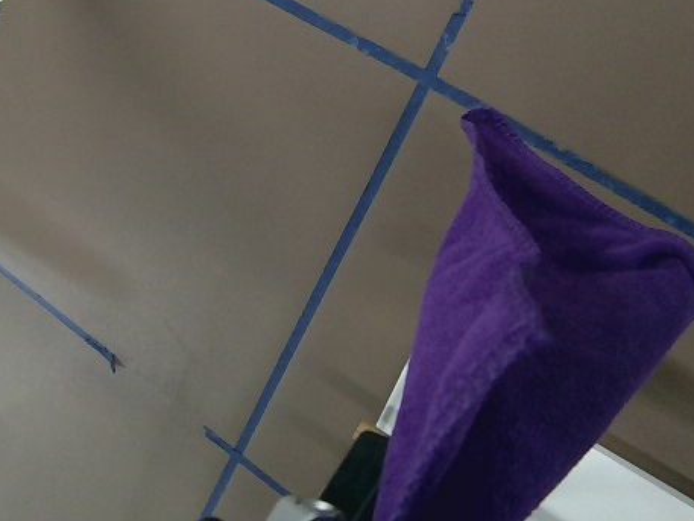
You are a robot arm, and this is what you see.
**Question:** Give the 3D distance separating pixel <334, 359> and pixel <76, 58>.
A: 0.185 metres B: 0.050 metres C: 0.357 metres D: 0.096 metres
**Answer:** C

**Question:** Let me know the depth of pixel <76, 58>.
A: 0.623 metres B: 0.347 metres
**Answer:** A

**Question:** What depth does the camera see pixel <328, 195> at?
A: 0.556 metres B: 0.248 metres C: 0.372 metres D: 0.833 metres
**Answer:** A

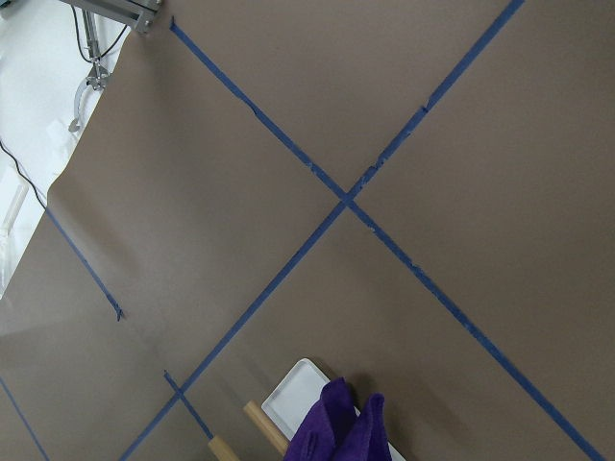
**Question:** Give the 3D distance separating pixel <113, 147> and pixel <12, 78>.
A: 0.491 metres B: 0.260 metres
**Answer:** A

**Question:** Let me know the depth of pixel <220, 412>.
A: 1.201 metres B: 0.636 metres
**Answer:** B

**Question:** What depth does the camera see pixel <272, 196> at?
A: 1.191 metres B: 0.555 metres C: 0.259 metres
**Answer:** B

